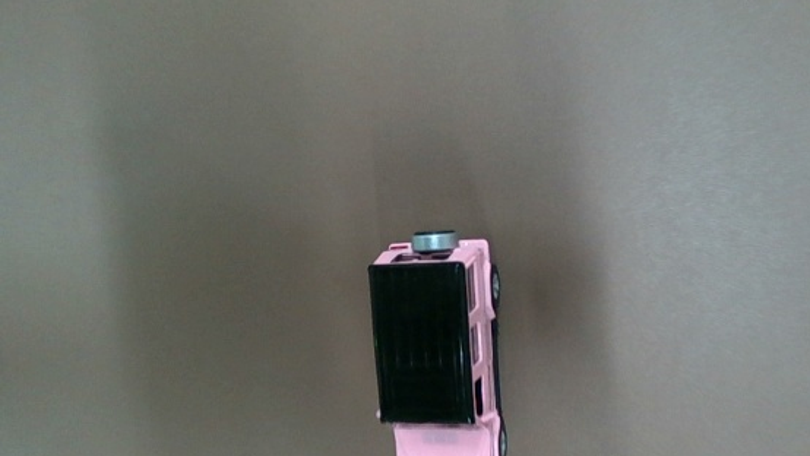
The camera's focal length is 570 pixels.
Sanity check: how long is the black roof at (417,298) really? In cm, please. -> About 6.8 cm
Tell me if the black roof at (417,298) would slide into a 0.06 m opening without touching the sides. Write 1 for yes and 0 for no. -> 1
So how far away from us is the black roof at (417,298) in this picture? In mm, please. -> About 236 mm
